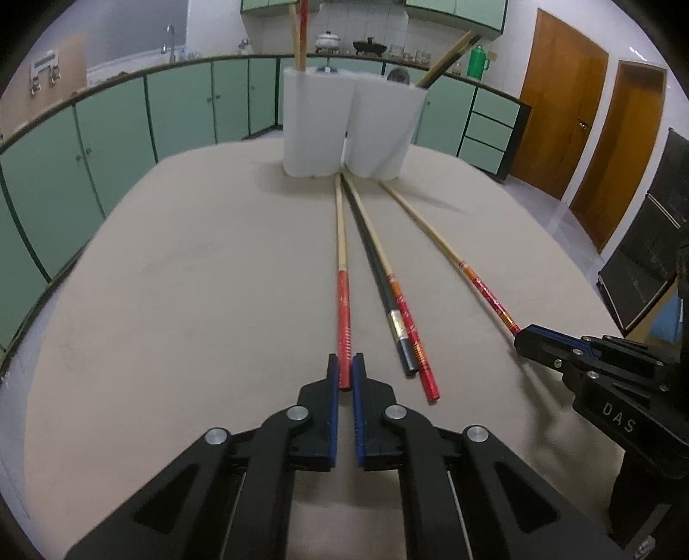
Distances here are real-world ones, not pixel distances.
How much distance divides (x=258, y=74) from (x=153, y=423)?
2382 mm

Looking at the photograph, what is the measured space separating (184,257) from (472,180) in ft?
1.305

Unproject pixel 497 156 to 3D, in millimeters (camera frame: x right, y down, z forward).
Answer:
(1271, -1132, 1699)

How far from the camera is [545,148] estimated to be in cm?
180.7

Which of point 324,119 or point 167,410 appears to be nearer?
point 167,410

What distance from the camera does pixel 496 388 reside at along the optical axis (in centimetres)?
13.4

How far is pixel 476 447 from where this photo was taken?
0.061 m

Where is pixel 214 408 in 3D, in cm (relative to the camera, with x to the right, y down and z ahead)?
(-6.5, 5.8, 11.2)

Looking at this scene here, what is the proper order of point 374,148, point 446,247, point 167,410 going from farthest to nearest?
point 374,148 → point 446,247 → point 167,410

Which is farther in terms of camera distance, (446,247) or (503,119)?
(503,119)

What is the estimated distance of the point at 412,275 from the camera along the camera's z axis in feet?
0.622

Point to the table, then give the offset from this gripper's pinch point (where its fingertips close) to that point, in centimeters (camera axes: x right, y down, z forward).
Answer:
(172, 280), offset (-12.3, -4.4, 3.1)

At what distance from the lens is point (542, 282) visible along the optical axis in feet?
0.684

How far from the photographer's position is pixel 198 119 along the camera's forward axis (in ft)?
3.979

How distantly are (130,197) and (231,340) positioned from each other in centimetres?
27.8

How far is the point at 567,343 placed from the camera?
0.114 metres

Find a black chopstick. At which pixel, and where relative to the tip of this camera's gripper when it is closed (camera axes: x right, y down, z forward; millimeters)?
(370,254), offset (20, -64, 65)

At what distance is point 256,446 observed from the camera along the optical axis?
0.063 meters

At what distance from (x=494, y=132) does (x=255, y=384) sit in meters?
2.324
